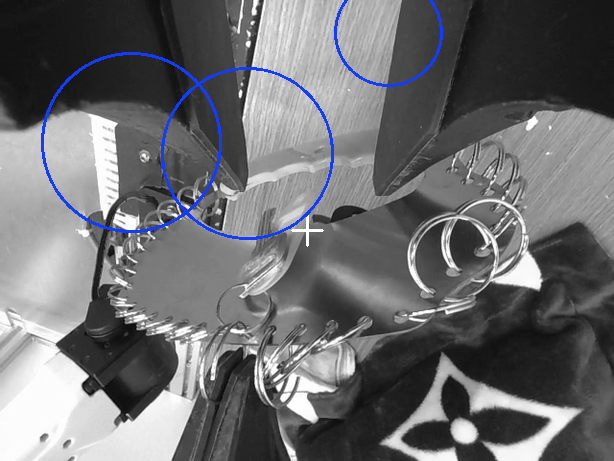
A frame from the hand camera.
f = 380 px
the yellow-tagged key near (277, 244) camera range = 12.2 centimetres
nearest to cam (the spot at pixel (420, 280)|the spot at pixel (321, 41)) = the spot at pixel (420, 280)
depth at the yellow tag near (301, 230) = 12.4 centimetres
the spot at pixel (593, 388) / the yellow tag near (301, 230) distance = 30.7 centimetres
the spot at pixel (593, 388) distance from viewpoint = 29.1 centimetres
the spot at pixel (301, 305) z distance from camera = 11.1 centimetres
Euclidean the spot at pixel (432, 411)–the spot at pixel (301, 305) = 29.5 centimetres
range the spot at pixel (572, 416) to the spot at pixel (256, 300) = 29.4 centimetres
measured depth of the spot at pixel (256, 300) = 11.8 centimetres
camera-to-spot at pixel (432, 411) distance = 34.1 centimetres
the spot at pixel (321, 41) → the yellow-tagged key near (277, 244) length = 17.8 centimetres
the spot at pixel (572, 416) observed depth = 28.0 centimetres
